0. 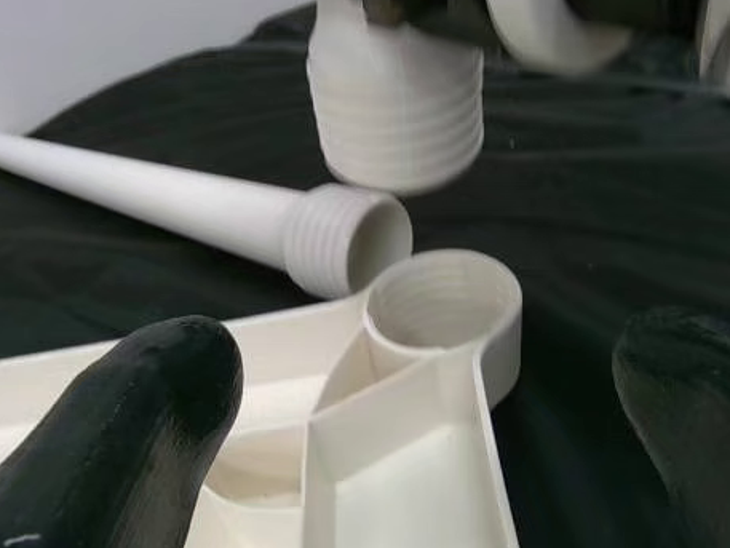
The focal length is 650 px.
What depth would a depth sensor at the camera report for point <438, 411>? Approximately 22.6 centimeters.
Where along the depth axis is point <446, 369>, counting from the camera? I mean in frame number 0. Roughly 22.2 centimeters.
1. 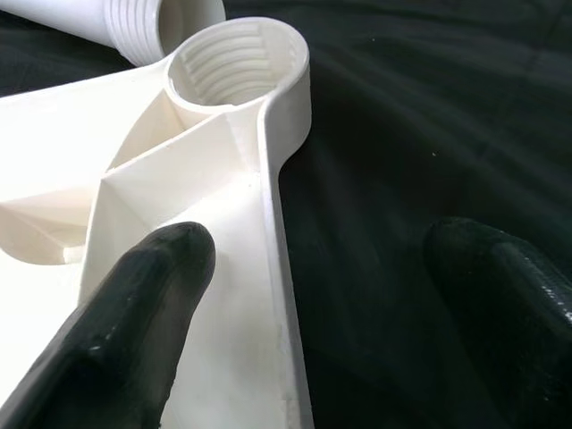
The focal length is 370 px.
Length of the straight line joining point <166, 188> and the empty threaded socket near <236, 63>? Around 6.2 centimeters.
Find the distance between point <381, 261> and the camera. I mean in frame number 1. I'd estimate 11.2 centimeters.
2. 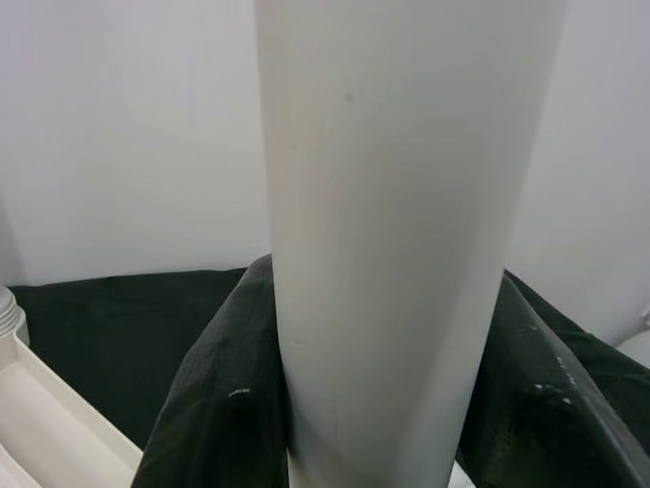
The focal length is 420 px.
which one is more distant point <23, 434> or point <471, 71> Farther: point <23, 434>
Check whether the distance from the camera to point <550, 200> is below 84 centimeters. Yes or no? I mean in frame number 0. Yes.
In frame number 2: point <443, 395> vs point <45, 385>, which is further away It would be point <45, 385>.
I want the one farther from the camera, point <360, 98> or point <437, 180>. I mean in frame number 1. Point <360, 98> is further away.
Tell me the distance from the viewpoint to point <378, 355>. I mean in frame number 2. I'd say 5.6 centimeters.
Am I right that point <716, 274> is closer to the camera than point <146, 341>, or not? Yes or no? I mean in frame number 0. No.
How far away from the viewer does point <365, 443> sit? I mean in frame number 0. Estimated at 22.2 centimeters.
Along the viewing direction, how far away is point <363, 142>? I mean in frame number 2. Its depth is about 5.8 centimeters.
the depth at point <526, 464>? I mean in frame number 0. 22.8 centimeters, roughly.
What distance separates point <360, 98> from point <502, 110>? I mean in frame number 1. approx 5.6 centimeters
